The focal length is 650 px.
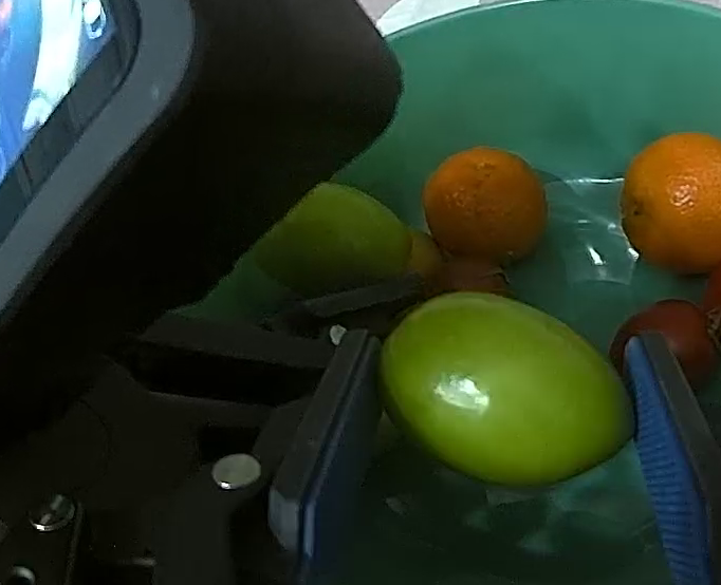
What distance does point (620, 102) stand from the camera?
20.5cm

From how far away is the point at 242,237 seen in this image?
68 millimetres

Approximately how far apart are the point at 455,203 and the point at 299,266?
0.201 feet

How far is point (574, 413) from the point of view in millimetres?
98

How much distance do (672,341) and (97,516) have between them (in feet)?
0.486

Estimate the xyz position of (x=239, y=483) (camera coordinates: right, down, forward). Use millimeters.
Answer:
(-16, 25, 80)

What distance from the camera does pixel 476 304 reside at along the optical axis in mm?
112

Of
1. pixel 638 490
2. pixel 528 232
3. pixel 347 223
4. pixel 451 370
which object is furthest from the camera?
pixel 528 232

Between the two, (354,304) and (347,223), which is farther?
(347,223)

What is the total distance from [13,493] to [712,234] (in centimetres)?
18.6

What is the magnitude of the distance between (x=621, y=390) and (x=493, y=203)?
0.119 meters

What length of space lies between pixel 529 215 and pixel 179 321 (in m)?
0.130

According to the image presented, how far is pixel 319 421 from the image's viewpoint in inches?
3.63

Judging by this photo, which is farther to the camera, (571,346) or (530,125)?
(530,125)

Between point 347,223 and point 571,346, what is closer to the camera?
point 571,346

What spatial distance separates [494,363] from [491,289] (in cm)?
10.7

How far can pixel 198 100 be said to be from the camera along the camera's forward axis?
48 millimetres

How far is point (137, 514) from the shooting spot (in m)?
0.081

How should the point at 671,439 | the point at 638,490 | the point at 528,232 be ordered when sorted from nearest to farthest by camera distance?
the point at 671,439
the point at 638,490
the point at 528,232

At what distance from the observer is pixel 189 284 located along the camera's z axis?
0.232 ft

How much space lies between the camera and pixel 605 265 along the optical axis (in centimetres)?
21.4

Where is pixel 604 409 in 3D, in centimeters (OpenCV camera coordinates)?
(3.9, 2.0, 9.9)

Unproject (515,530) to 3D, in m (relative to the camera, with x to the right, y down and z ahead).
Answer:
(0.041, 0.069, 0.174)
